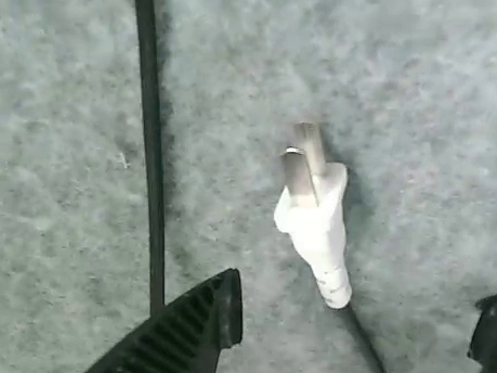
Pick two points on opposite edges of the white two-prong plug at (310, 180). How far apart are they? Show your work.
Actual size ≈ 4.2 cm
Opposite edges: (309, 122), (313, 273)
Size in pixels = √((313 − 309)² + (273 − 122)²) = 151 px
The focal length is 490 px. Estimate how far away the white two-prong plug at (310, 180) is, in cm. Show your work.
Depth = focal length × actual size / size in pixels = 490 × 4.2 / 151 = 13.6 cm
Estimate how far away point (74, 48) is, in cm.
13.2
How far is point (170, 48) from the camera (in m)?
0.126
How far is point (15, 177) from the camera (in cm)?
15.4
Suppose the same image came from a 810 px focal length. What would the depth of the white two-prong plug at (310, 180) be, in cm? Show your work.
Depth = focal length × actual size / size in pixels = 810 × 4.2 / 151 = 22.5 cm
